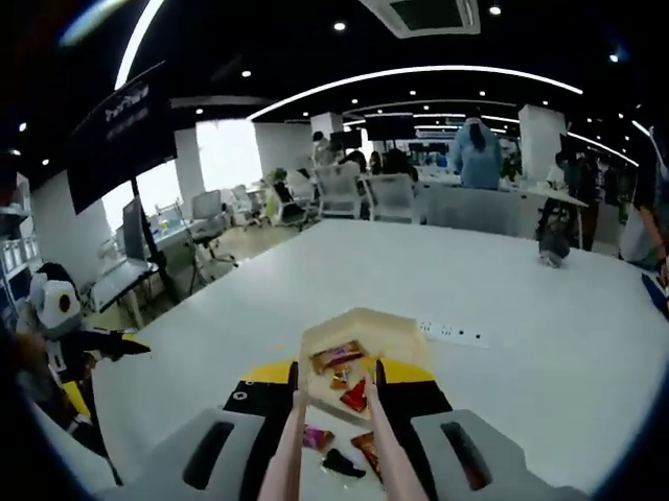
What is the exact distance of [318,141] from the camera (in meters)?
3.988

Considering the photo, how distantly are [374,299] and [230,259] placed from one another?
106.80 inches

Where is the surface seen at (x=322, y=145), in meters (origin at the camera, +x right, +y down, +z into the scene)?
(-0.318, -2.244, 3.988)

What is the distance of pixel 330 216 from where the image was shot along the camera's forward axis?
2347 mm

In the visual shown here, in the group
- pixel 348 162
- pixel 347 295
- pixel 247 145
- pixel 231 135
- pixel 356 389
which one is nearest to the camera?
pixel 356 389

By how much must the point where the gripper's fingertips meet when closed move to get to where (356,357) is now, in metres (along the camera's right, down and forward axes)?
(0.018, 0.100, 0.193)

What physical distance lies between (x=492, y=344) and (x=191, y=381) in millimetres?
536

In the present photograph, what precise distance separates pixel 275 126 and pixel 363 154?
14.464 feet

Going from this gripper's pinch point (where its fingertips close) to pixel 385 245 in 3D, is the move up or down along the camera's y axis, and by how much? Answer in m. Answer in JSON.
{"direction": "up", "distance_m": 0.097}

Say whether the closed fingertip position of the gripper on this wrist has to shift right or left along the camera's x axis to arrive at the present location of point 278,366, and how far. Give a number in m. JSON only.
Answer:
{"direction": "left", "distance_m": 0.039}

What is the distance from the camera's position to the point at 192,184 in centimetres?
383.4

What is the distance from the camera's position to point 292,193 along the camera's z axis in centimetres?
326.5

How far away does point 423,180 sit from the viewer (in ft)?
7.880

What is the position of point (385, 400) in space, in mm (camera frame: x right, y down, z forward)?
(18, 55, 71)

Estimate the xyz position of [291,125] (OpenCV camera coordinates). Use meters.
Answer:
(-1.401, -3.931, 5.599)

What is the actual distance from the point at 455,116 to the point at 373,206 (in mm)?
5555

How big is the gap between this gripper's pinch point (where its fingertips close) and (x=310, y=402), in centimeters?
20.8

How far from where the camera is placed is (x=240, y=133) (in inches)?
177.12

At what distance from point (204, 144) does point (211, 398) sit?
209.73 inches

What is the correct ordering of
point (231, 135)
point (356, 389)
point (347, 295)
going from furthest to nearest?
1. point (231, 135)
2. point (347, 295)
3. point (356, 389)

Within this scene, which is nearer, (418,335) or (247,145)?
(418,335)

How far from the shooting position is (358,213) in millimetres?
2060

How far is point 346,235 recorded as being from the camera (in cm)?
87.0

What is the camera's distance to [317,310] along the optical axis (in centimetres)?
46.3

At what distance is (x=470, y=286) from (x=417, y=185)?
1488 millimetres

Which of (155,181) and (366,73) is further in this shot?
(155,181)

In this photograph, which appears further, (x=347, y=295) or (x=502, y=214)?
(x=502, y=214)
